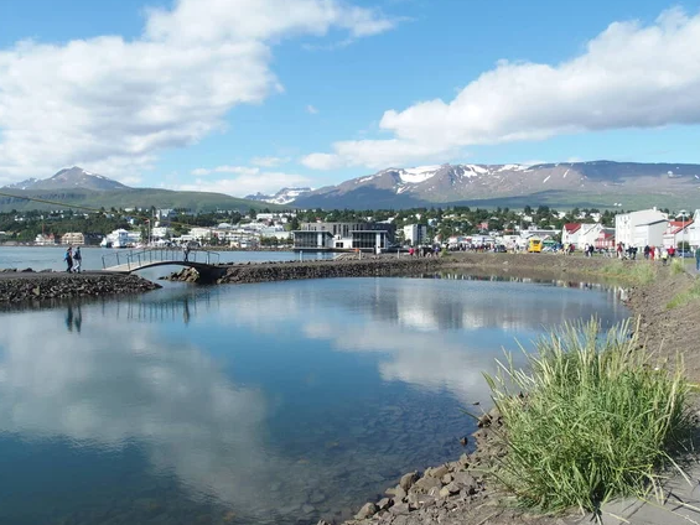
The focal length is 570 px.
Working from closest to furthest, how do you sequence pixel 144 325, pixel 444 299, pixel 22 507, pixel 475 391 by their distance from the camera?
pixel 22 507, pixel 475 391, pixel 144 325, pixel 444 299

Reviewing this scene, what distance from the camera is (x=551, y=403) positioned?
5.61m

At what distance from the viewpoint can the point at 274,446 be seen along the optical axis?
952 cm

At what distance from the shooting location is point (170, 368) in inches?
597

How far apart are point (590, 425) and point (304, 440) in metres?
5.71

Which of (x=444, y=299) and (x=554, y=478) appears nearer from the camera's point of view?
(x=554, y=478)

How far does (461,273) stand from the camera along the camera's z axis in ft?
178

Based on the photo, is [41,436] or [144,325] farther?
[144,325]

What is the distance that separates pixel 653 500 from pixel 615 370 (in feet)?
4.66

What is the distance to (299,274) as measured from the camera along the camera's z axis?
47519 mm

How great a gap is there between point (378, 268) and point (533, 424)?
1949 inches

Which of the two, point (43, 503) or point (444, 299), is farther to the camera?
point (444, 299)

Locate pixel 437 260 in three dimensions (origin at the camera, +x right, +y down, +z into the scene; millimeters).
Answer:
(9697, -190, 63413)

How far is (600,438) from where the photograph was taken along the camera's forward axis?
197 inches

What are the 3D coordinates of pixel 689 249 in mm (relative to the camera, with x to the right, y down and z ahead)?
(35695, -1354, 60706)

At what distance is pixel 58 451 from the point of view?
9.45 m

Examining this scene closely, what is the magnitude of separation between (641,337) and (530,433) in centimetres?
1350

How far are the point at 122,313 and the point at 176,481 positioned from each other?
18814 millimetres

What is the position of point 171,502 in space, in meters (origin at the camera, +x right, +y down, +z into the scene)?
(-2.37, 3.18, 7.57)

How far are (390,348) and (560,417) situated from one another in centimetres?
1245

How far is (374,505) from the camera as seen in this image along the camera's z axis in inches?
279

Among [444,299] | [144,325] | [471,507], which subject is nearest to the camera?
[471,507]

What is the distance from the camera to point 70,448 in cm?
957
